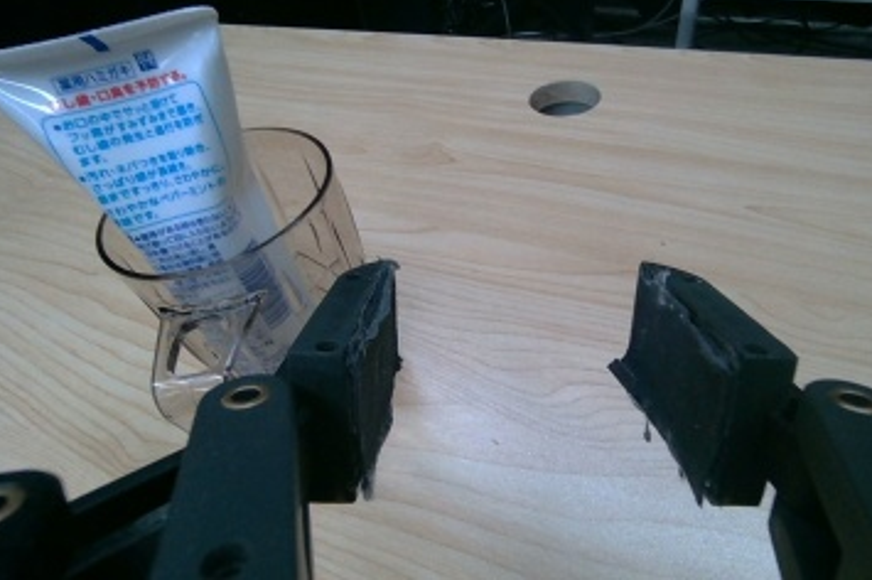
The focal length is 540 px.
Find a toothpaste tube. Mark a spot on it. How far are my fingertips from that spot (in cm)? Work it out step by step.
Where the fingertips would meet: pixel (512, 316), depth ≈ 11.2 cm
Toothpaste tube: pixel (114, 94), depth ≈ 13.5 cm
Forward = object depth − fingertip depth = 13.5 − 11.2 = 2.3 cm
Right of the fingertips ≈ -10.0 cm
Down from the fingertips ≈ -5.5 cm
Straight-line distance = √(forward² + right² + down²) = √(2.3² + (-10.0)² + (-5.5)²) = 11.6 cm
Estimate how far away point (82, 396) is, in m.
0.255
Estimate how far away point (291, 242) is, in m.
0.157
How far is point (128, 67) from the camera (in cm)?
13.3
